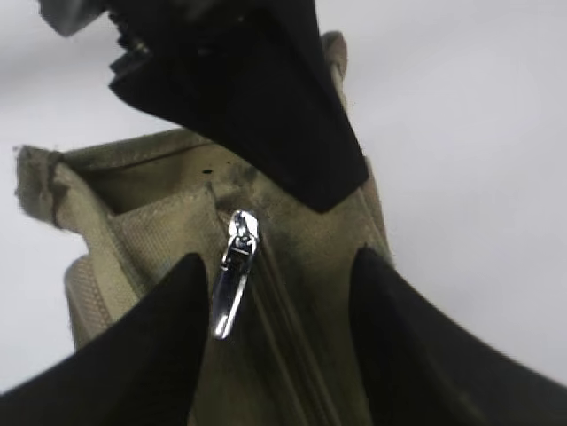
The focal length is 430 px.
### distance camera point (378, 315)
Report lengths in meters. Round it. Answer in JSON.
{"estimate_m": 0.09}

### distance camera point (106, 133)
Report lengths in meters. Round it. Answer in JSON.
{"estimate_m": 0.34}

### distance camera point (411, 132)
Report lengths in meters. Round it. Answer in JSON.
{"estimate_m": 0.36}

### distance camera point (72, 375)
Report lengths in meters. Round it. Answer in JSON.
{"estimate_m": 0.07}

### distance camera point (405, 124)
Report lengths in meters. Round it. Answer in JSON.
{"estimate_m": 0.36}

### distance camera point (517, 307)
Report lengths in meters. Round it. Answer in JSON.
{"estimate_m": 0.34}

